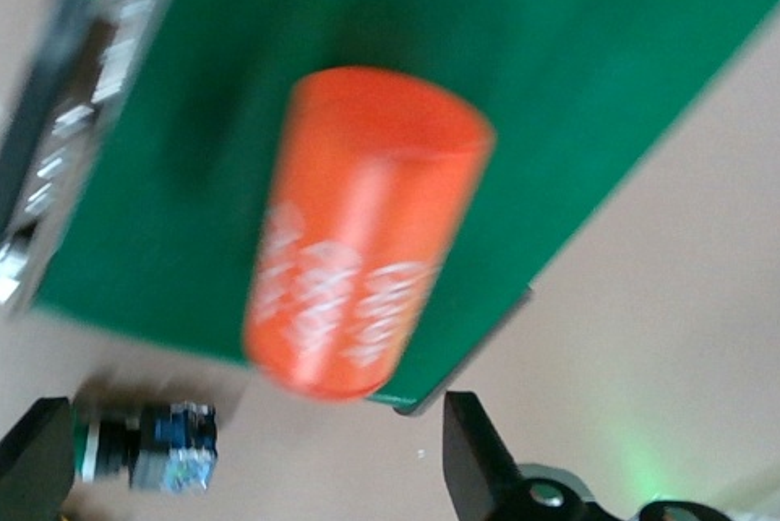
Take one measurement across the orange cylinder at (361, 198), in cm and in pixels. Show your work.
Physical span ≈ 9.3 cm
Opposite edges: (286, 387), (410, 76)
Span in the image = √((410 − 286)² + (387 − 76)²) = 335 px
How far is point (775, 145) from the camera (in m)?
0.287
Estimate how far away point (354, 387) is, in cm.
17.4
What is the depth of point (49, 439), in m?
0.137
